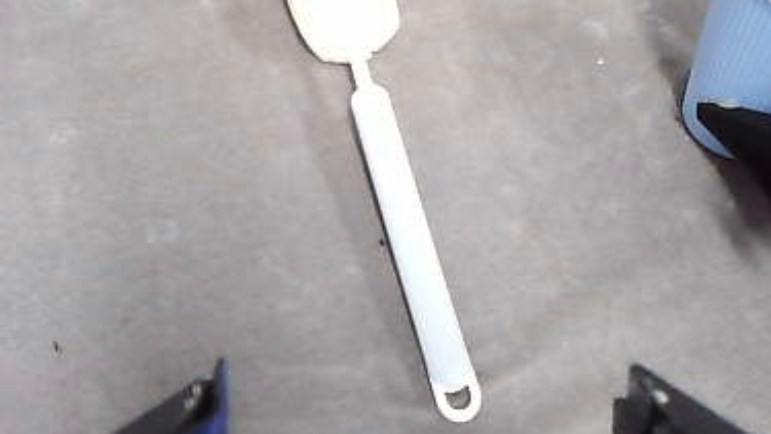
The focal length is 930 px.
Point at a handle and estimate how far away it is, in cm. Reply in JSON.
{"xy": [426, 293], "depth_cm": 40.6}
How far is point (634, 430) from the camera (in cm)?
12.4
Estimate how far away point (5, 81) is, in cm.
46.4
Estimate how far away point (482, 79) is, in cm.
50.3
